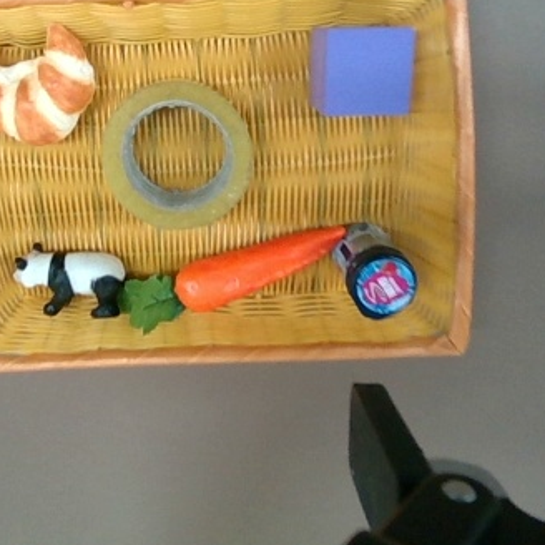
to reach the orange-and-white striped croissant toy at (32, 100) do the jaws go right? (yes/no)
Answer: no
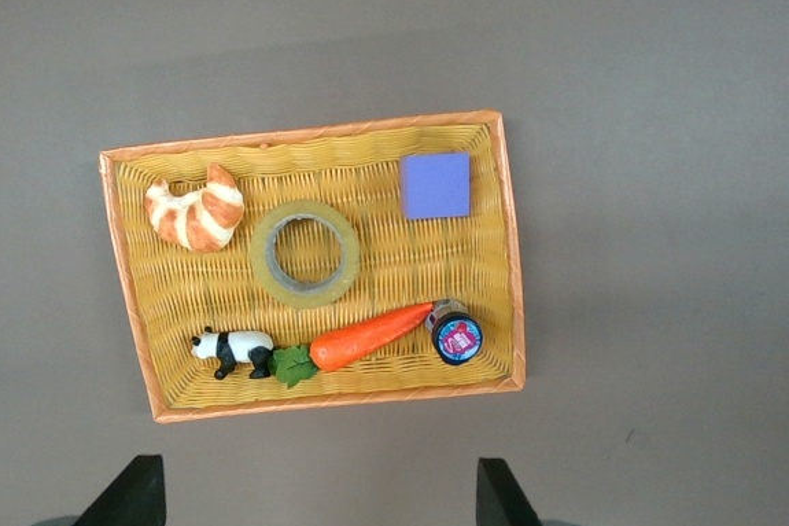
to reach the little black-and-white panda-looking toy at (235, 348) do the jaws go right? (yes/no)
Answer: no
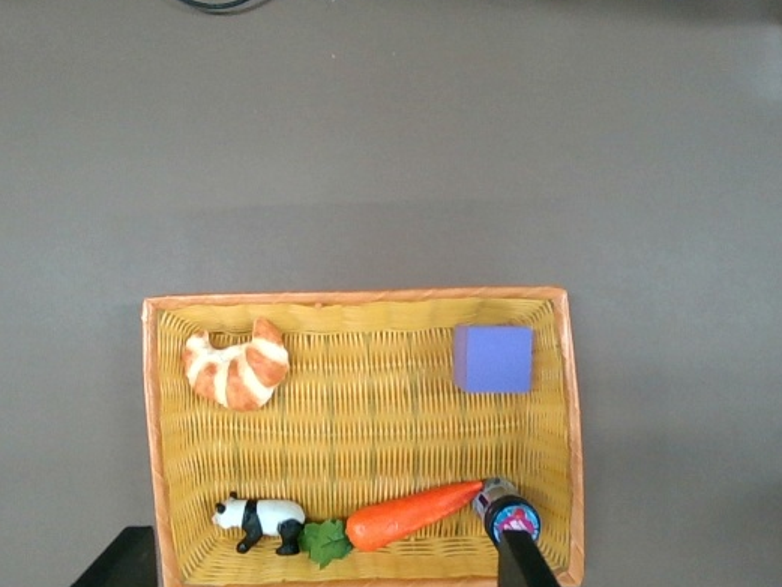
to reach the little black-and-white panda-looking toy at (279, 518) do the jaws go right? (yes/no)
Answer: no
